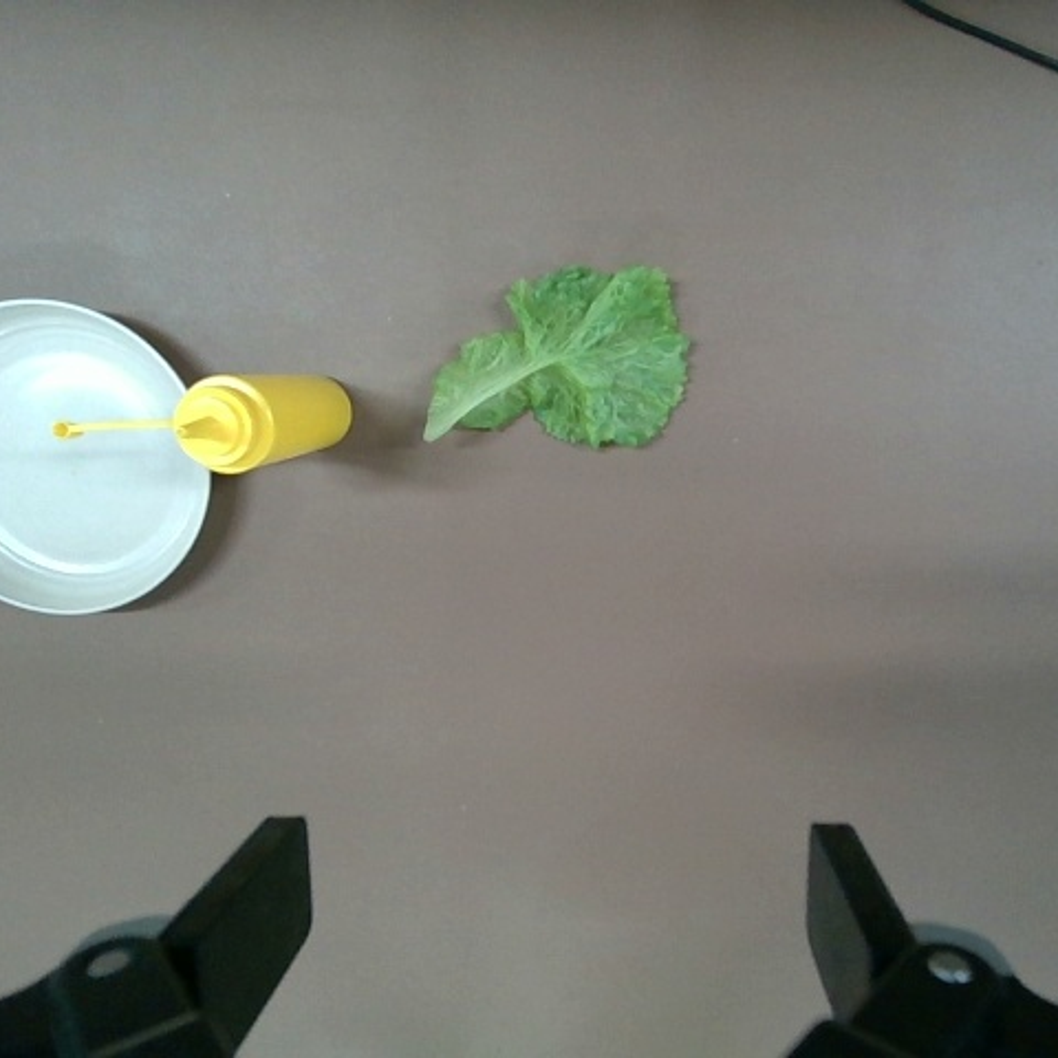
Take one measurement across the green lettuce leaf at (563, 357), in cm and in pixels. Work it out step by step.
Real size ≈ 14.4 cm
Opposite edges: (455, 357), (686, 357)
Apparent size = 686 − 455 = 231 px
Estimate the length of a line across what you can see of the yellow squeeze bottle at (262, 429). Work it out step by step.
Real size ≈ 4.8 cm
Opposite edges: (262, 375), (262, 466)
Apparent size = 466 − 375 = 91 px
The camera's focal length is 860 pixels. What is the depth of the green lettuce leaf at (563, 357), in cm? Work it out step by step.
Distance from the camera = focal length × real size / apparent size = 860 × 14.4 / 231 = 53.6 cm
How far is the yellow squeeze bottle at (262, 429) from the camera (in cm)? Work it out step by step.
Distance from the camera = focal length × real size / apparent size = 860 × 4.8 / 91 = 45.4 cm
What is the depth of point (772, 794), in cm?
59.3
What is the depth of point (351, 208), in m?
0.530
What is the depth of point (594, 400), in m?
0.531
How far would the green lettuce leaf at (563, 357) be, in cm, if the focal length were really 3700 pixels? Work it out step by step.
Distance from the camera = focal length × real size / apparent size = 3700 × 14.4 / 231 = 230.6 cm
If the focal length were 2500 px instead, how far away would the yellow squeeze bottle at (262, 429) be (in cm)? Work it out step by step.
Distance from the camera = focal length × real size / apparent size = 2500 × 4.8 / 91 = 131.9 cm
